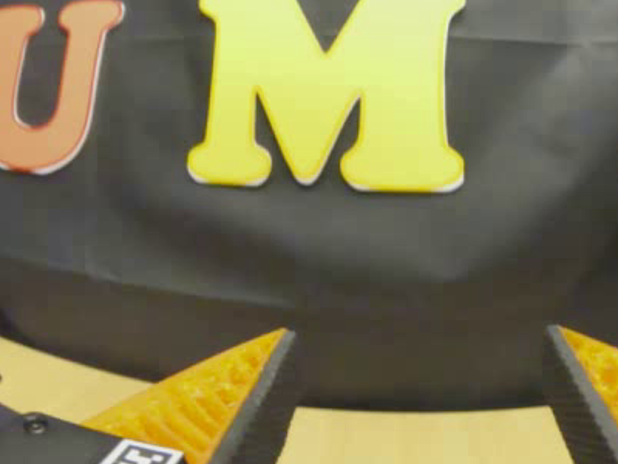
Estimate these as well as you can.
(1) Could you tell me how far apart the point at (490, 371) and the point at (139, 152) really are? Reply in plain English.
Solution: Measured point to point, the point at (490, 371) and the point at (139, 152) are 56 centimeters apart.
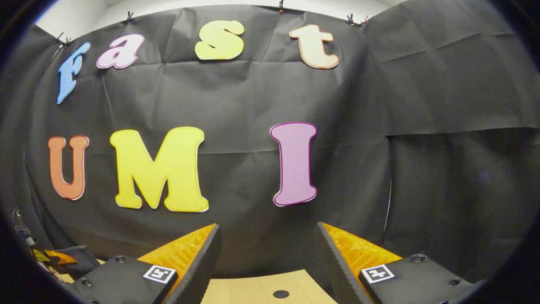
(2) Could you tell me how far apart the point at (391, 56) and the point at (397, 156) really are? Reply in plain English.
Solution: Measured point to point, the point at (391, 56) and the point at (397, 156) are 55 centimeters apart.
